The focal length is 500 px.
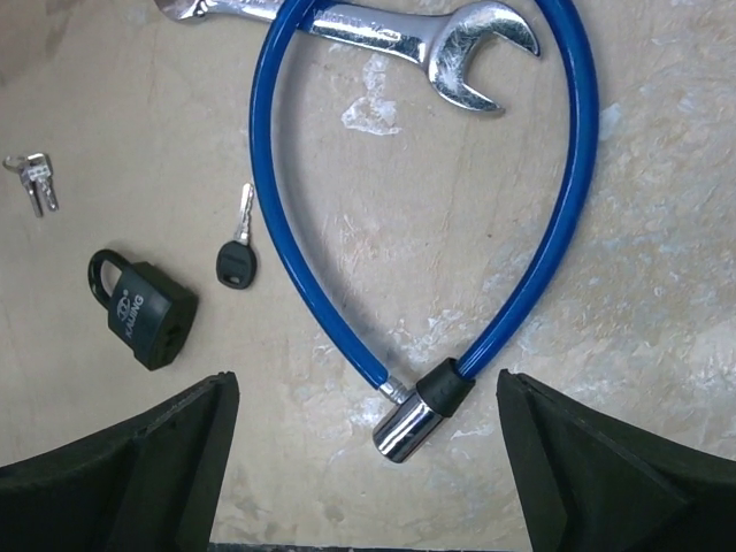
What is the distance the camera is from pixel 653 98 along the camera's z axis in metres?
0.21

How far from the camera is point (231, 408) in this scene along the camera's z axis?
138 millimetres

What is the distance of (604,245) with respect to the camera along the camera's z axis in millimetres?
224

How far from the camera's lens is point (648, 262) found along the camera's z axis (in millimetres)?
218

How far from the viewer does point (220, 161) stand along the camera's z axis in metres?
0.30

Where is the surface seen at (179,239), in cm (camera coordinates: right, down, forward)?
(-12.2, -2.3, 32.6)

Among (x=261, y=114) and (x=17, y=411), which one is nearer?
(x=261, y=114)

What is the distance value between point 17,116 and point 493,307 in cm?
37.0

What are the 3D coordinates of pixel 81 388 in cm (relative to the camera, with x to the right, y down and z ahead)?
(-22.8, 8.9, 39.6)

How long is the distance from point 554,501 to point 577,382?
5.94 inches

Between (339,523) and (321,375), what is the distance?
0.10 metres

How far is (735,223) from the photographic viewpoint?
20.2 cm

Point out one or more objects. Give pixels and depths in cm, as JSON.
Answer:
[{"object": "padlock", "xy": [144, 308], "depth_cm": 31.2}, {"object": "key", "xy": [239, 262], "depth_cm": 30.2}]

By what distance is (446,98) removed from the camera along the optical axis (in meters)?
0.23

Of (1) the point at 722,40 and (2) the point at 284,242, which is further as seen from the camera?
(2) the point at 284,242

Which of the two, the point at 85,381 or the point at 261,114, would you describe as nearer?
the point at 261,114

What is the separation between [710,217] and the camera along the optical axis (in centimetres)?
20.6

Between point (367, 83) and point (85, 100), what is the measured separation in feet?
0.69
